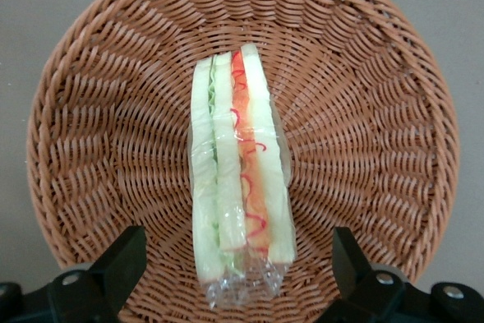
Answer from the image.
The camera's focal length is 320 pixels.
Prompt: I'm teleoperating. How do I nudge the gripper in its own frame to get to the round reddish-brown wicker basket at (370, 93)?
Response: 9.5 cm right, then 6.6 cm up, then 9.8 cm forward

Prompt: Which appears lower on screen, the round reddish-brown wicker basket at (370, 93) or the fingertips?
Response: The fingertips

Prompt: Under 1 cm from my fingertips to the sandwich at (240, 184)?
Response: Nope

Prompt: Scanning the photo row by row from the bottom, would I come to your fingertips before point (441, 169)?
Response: Yep

